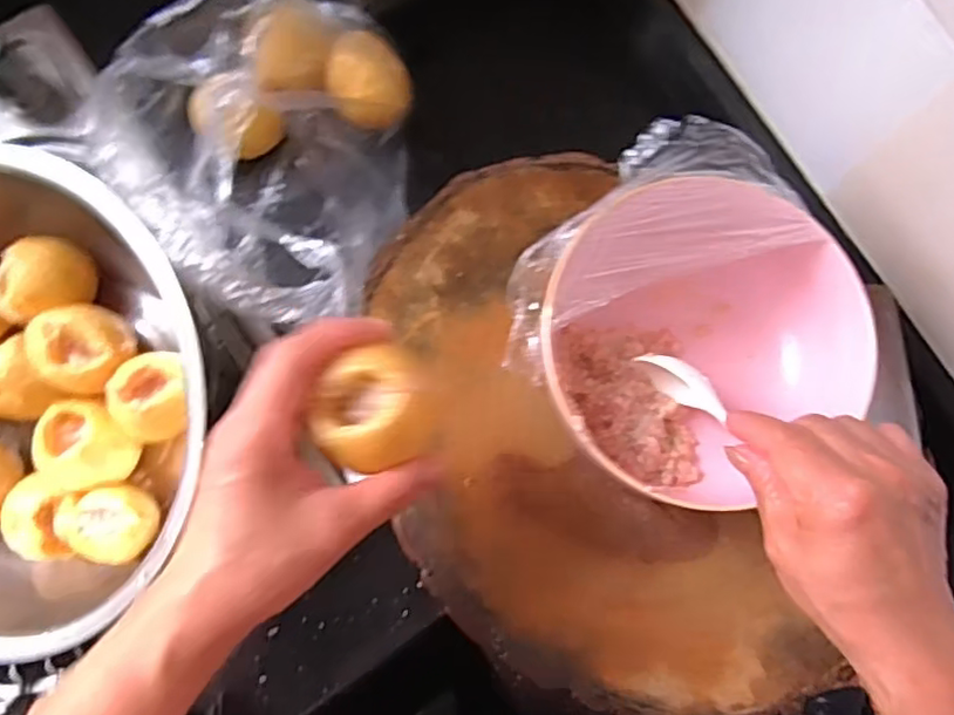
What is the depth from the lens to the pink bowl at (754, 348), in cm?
41.8
